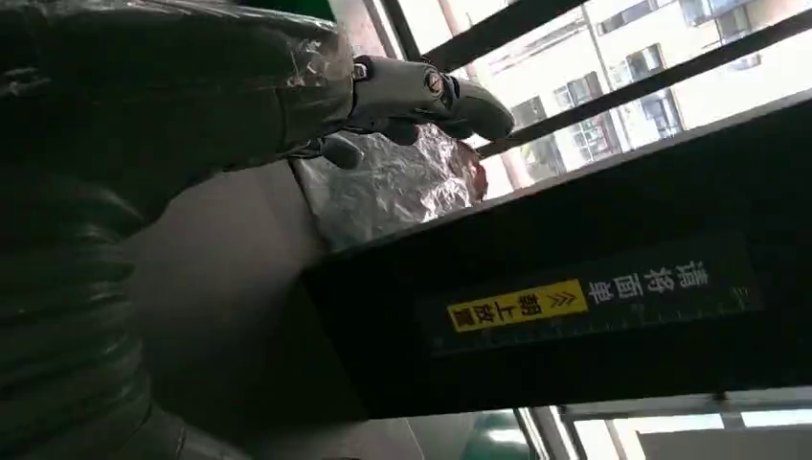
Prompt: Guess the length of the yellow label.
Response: Along its longest axis, the yellow label measures 3.3 inches.

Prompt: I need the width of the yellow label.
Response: In reality, the yellow label is 0.8 inches wide.

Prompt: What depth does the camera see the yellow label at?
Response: Relative to the camera, the yellow label sits at a depth of 9.6 inches.

